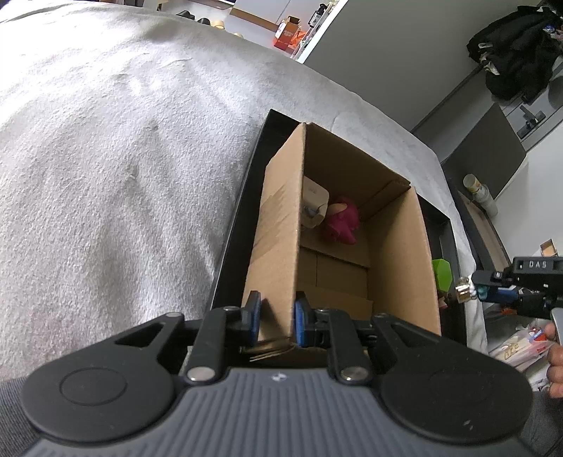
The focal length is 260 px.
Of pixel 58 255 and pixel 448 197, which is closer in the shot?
pixel 58 255

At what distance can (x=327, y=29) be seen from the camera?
1.143 meters

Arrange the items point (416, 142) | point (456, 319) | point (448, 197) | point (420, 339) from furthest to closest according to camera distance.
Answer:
1. point (416, 142)
2. point (448, 197)
3. point (456, 319)
4. point (420, 339)

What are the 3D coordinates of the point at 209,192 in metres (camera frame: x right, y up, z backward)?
(-0.069, 0.043, -0.258)

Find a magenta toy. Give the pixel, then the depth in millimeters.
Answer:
(342,221), 271 millimeters

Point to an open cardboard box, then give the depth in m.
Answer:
[277,225], 0.180 m

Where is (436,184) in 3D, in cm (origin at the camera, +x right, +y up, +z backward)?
(42.1, 13.6, -59.6)

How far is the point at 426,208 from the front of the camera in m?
0.433

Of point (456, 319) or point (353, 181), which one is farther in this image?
point (456, 319)

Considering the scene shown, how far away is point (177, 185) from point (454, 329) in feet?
1.517

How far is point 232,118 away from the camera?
339 mm

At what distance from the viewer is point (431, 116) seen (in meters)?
1.453

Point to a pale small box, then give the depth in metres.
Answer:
[312,204], 0.245 metres

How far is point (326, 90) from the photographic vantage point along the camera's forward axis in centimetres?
57.1

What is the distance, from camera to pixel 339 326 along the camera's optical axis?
86mm

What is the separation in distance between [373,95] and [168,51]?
1.476 m

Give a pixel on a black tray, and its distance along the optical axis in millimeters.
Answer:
(239, 210), 232 millimeters

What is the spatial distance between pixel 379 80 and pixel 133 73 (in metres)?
1.549

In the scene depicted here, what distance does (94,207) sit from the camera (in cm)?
19.6

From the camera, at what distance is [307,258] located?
0.267m

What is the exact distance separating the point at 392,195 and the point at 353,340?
24.7 cm
